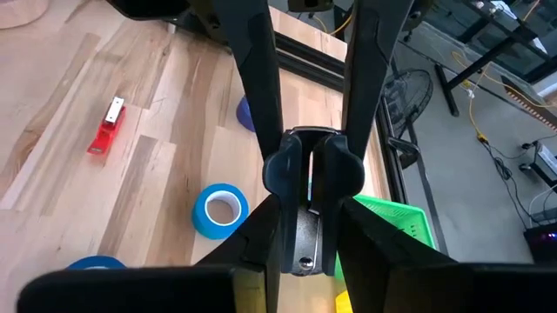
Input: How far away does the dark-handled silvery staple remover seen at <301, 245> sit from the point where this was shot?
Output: It's about 0.103 meters away.
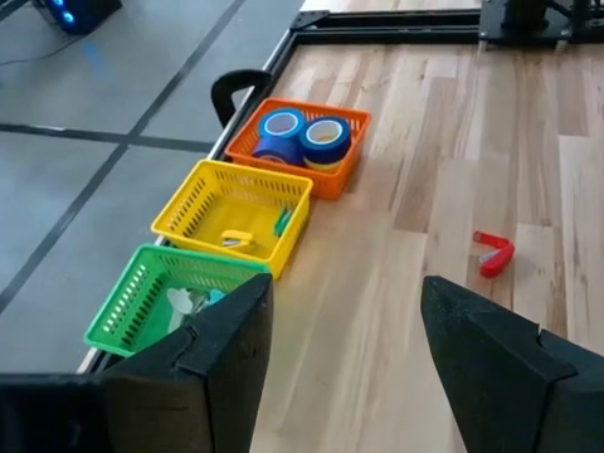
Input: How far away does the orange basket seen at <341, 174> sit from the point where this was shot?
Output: It's about 0.466 meters away.
